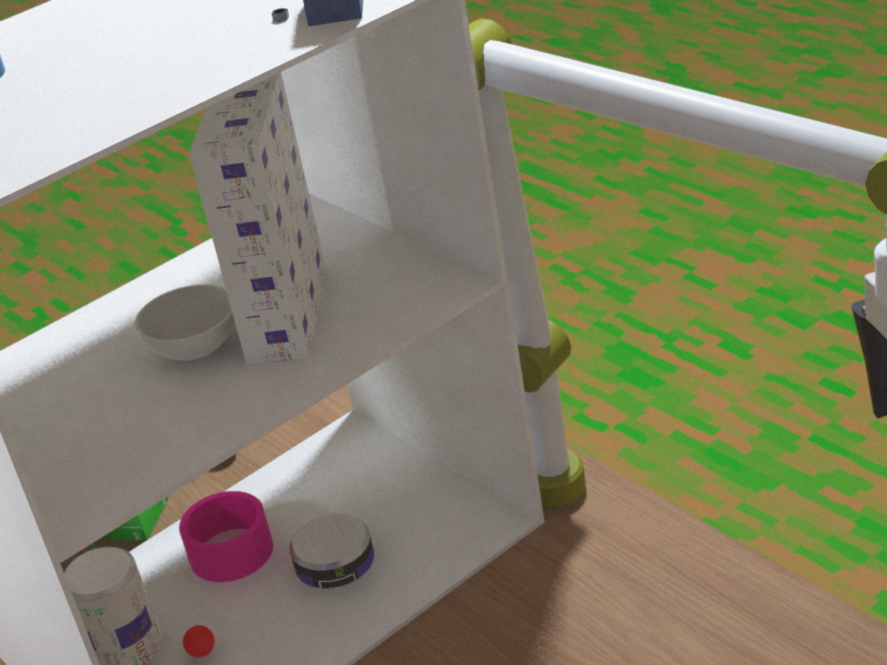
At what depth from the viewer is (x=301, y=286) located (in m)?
1.395

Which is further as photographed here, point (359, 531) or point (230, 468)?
point (230, 468)

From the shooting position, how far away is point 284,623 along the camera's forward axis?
1.549 m

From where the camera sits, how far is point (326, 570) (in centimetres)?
156.1

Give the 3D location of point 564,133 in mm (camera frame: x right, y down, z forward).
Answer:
(332, -548, 4224)

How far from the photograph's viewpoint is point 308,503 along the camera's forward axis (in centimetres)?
170.1

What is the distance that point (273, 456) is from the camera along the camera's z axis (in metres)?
1.792

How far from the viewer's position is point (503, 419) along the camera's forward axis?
1576mm

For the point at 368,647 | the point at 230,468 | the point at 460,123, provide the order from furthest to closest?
the point at 230,468
the point at 368,647
the point at 460,123

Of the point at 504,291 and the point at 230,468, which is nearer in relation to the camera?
the point at 504,291

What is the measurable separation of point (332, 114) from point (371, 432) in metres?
0.417

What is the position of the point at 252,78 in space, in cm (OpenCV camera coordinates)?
(-14.7, -19.6, 118.3)

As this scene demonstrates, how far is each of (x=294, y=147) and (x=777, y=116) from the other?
450 millimetres

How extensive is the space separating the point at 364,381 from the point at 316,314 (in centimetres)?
33.5

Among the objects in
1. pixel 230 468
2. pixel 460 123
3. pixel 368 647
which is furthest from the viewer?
pixel 230 468

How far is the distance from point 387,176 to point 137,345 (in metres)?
0.295

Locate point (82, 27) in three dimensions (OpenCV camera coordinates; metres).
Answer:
(-0.312, -0.264, 1.330)

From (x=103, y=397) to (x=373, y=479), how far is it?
412mm

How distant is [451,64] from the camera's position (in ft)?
4.426

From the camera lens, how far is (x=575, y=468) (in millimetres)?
1635

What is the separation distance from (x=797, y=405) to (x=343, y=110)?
5.892ft

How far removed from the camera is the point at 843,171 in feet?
3.986
